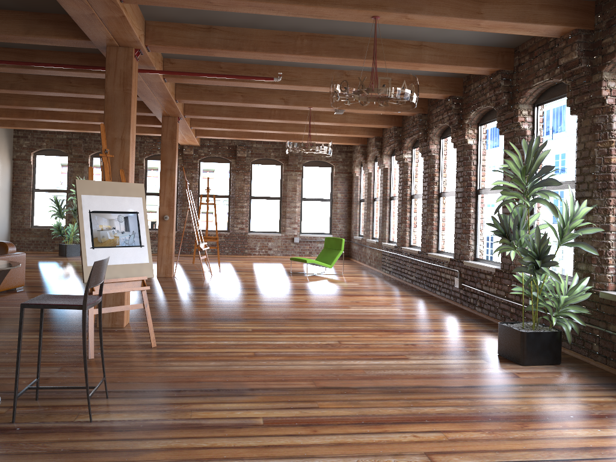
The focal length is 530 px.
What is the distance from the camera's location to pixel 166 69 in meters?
7.34

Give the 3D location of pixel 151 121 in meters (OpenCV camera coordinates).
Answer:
(-3.39, -1.84, 11.59)

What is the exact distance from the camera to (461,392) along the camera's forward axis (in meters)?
4.02

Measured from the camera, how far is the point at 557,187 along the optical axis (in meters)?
5.84

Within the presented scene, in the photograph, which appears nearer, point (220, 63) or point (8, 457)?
point (8, 457)

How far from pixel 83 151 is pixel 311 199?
254 inches

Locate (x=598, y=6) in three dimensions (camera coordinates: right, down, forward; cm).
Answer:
(270, -185, 495)

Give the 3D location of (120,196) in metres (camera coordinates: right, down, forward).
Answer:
(-1.82, -0.10, 5.16)

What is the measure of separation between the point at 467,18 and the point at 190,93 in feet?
17.2

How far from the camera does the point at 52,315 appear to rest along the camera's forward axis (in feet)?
20.9

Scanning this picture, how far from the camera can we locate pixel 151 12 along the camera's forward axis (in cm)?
563

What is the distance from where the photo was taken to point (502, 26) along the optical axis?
5006 mm

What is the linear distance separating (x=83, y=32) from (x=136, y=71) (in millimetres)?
672

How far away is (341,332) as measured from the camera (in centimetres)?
594

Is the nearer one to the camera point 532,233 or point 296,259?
point 532,233

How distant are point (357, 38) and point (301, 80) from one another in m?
1.55

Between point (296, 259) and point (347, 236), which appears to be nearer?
point (296, 259)

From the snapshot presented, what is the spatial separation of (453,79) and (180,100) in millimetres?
4392

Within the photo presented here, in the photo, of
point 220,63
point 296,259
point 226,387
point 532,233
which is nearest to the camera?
point 226,387

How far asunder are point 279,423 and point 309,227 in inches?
484

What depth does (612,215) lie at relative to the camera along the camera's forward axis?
193 inches

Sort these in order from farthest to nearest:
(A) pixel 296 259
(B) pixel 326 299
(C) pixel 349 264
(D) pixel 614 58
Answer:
(C) pixel 349 264 > (A) pixel 296 259 > (B) pixel 326 299 > (D) pixel 614 58

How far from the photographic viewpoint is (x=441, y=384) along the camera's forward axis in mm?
4199
